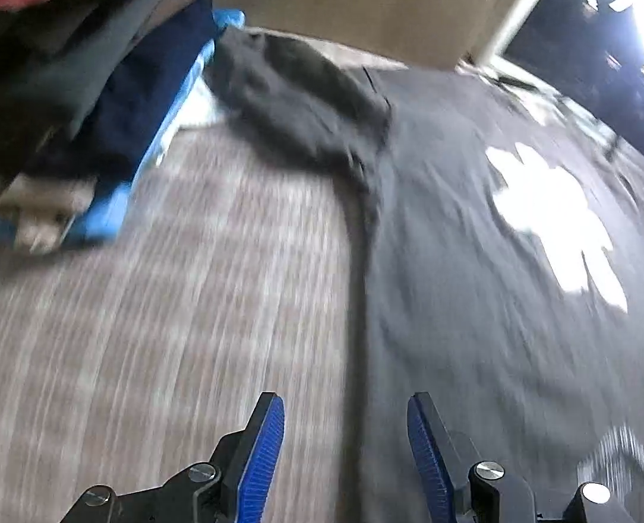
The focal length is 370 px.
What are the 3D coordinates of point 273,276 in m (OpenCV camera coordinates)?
(-0.028, 0.008, 0.213)

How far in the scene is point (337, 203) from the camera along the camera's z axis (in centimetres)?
25.5

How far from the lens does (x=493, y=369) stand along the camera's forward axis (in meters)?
0.213

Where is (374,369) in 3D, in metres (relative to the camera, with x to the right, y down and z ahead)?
(0.029, 0.060, 0.197)

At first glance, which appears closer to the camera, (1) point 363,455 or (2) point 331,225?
(1) point 363,455

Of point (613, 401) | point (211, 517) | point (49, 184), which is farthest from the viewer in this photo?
point (613, 401)

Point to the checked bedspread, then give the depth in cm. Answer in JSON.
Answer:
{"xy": [84, 349], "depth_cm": 16.3}

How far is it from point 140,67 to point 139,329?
0.170 meters

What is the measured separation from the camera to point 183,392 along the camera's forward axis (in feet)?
0.548

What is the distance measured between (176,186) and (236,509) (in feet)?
0.699

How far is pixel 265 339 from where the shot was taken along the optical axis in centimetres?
19.2

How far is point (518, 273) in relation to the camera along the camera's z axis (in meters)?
0.266

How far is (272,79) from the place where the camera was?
0.294m

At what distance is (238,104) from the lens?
11.07 inches

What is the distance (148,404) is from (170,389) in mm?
14

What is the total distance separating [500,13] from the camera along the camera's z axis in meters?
0.388

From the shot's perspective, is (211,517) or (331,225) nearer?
(211,517)

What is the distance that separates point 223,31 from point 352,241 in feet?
0.829
